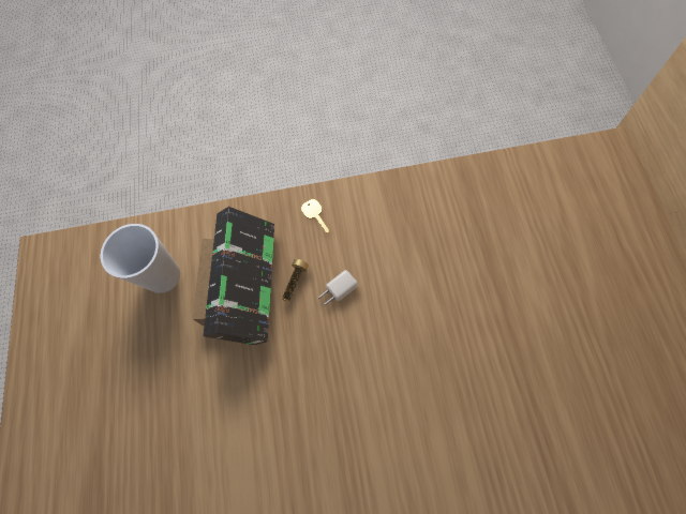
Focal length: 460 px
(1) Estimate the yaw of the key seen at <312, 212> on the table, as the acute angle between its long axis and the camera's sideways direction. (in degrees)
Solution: Approx. 58°.
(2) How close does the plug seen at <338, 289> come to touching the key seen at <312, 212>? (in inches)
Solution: Approx. 2.7 inches.
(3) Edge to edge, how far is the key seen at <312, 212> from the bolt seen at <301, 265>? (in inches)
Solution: Approx. 2.3 inches.
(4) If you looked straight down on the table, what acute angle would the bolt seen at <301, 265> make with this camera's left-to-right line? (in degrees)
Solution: Approx. 70°.
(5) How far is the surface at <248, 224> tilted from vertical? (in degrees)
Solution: Approx. 41°.
